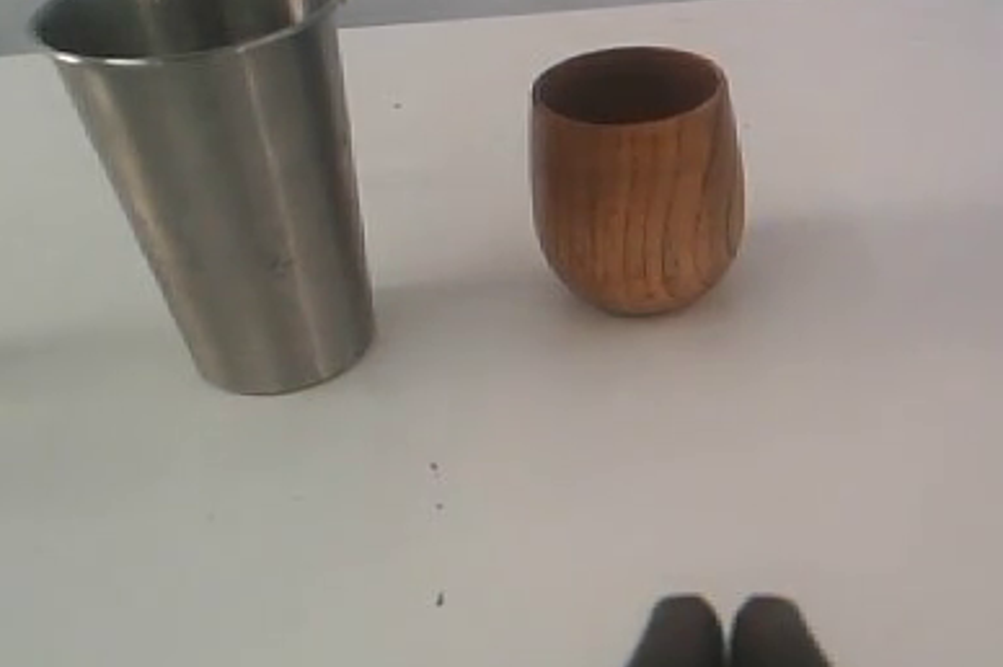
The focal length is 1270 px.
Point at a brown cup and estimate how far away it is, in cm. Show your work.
Pixel: (634, 179)
Endpoints: (628, 46), (646, 317)
Span in the image = sqrt((646 - 628)**2 + (317 - 46)**2) = 272 px
Real span ~ 9.7 cm
Distance from the camera = focal length * real span / span in the image = 1270 * 9.7 / 272 = 45.3 cm
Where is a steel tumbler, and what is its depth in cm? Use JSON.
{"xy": [215, 174], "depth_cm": 38.2}
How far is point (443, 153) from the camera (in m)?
0.601
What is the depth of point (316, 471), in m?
0.413
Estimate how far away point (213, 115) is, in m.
0.369
